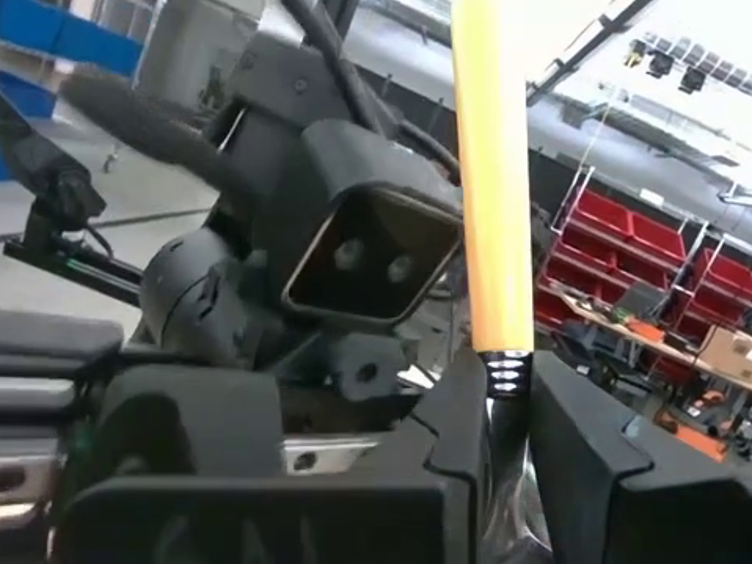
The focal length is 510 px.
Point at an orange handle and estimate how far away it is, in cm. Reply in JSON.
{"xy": [489, 172], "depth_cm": 10.2}
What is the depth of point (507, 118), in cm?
10.2
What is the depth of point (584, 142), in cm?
480.5
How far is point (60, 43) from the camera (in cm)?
334.0
